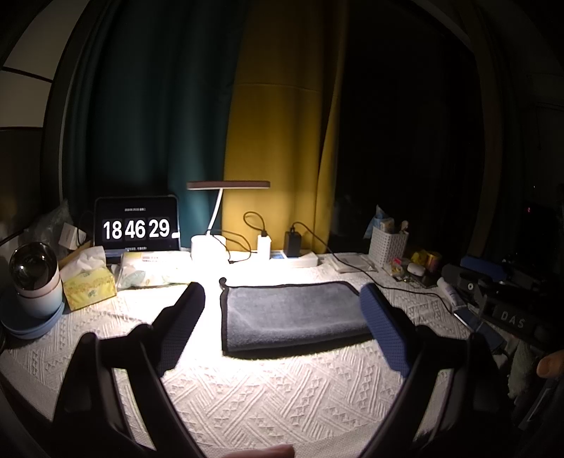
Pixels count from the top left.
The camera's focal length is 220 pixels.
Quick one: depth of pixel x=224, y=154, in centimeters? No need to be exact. 55cm
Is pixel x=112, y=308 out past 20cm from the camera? yes
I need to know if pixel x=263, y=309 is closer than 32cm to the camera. no
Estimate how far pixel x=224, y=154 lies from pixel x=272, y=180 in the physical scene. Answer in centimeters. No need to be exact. 15cm
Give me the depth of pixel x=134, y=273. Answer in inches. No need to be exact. 15in
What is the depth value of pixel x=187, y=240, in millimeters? 576mm
